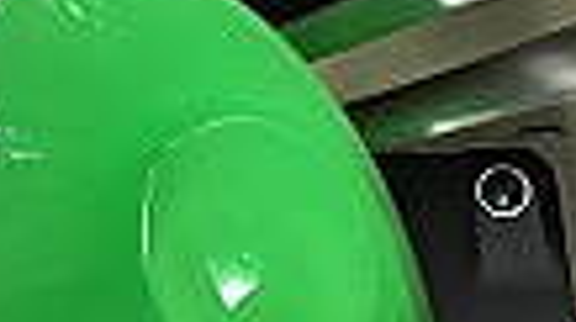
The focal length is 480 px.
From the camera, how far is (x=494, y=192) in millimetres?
494

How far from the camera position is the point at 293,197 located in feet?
0.571

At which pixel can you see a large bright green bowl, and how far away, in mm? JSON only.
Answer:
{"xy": [161, 208], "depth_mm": 203}

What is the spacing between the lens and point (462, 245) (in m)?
0.511

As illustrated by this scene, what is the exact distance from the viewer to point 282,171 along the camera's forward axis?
6.91 inches

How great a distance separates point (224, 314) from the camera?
193 millimetres

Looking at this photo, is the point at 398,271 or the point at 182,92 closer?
the point at 398,271

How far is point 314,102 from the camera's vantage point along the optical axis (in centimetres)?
12.6

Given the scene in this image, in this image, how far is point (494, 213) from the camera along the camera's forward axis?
0.493 meters

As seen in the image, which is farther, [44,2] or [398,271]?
[44,2]

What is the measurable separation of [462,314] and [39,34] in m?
0.475

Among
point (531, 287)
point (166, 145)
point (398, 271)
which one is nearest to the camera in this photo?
point (398, 271)

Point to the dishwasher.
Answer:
[573, 7]

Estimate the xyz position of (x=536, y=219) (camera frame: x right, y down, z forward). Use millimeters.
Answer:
(254, 60, 469)

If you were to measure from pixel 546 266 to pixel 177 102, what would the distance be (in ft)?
1.397

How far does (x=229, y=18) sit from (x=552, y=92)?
20.2 cm

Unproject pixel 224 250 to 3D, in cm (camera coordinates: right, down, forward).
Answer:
(-2.5, 3.5, 19.0)

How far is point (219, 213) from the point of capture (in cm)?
19.0

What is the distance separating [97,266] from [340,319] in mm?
102
